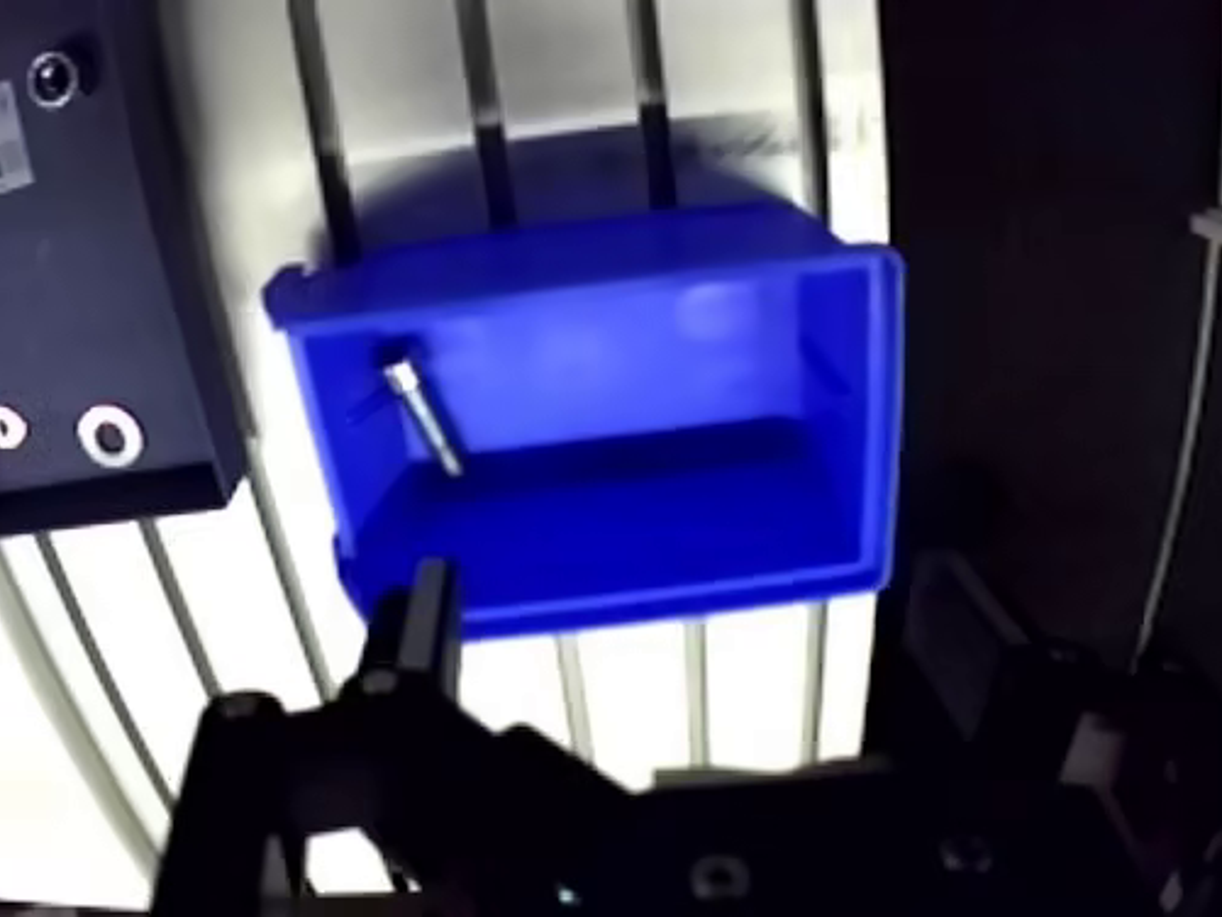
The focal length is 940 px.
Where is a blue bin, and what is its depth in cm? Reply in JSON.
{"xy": [652, 352], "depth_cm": 30.4}
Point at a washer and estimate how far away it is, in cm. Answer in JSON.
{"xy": [106, 415], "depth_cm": 30.3}
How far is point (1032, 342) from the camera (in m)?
1.292
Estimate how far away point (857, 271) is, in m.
0.227
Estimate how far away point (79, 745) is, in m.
0.383
